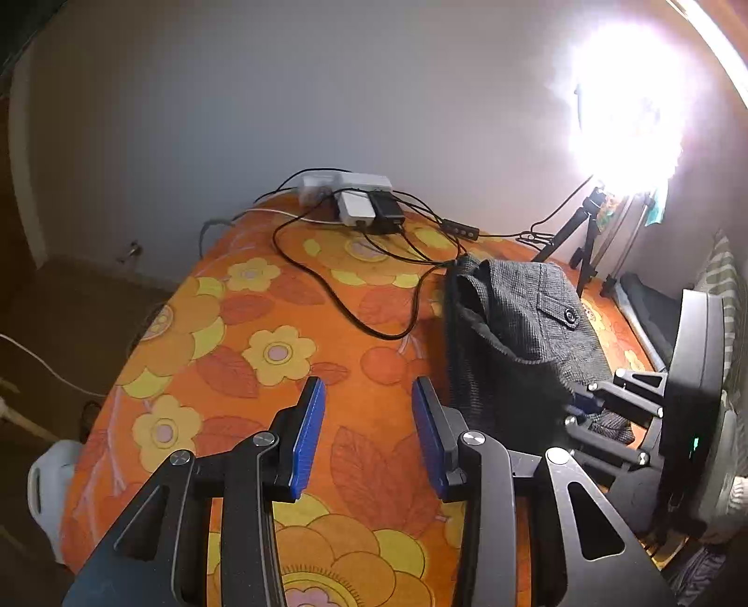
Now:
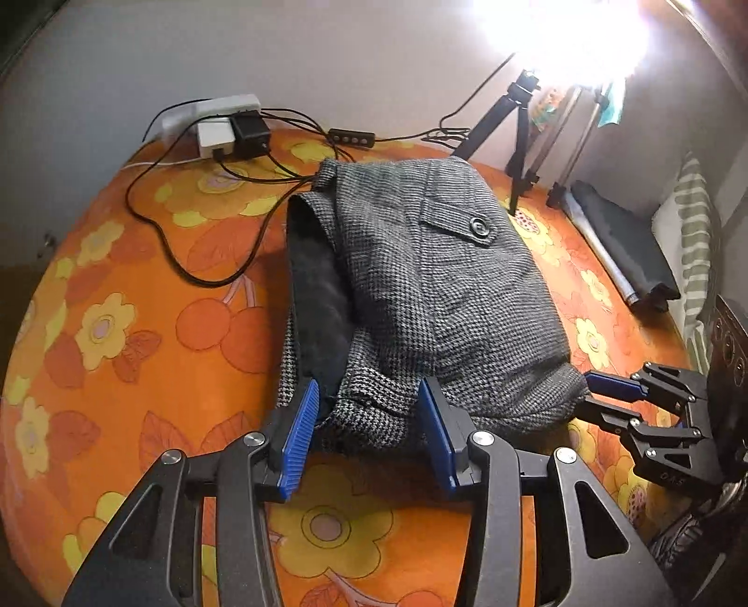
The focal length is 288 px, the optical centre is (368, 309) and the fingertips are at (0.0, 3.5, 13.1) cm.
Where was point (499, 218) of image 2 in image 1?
[581, 310]
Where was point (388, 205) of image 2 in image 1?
[519, 294]
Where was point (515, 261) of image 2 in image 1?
[588, 341]
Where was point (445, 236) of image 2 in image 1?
[551, 320]
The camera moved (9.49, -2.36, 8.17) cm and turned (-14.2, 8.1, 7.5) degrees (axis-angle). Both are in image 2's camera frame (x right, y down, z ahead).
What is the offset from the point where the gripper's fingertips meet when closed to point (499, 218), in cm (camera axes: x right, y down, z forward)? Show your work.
Match in image 1: (581, 310)
Lens distortion: too large to triangulate
Depth ≈ 21.8 cm
Right of the camera ≈ 11.2 cm
Down from the camera ≈ -7.8 cm
Offset = (right, down, depth) − fingertips = (11.2, -7.8, 21.8) − (0.0, 3.5, 13.1) = (11.2, -11.3, 8.7) cm
Between the fingers? no
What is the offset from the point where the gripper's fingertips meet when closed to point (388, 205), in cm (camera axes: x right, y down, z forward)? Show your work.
Match in image 1: (519, 294)
Lens distortion: too large to triangulate
Depth ≈ 19.6 cm
Right of the camera ≈ 1.4 cm
Down from the camera ≈ -7.5 cm
Offset = (right, down, depth) − fingertips = (1.4, -7.5, 19.6) − (0.0, 3.5, 13.1) = (1.4, -11.0, 6.5) cm
Between the fingers? no
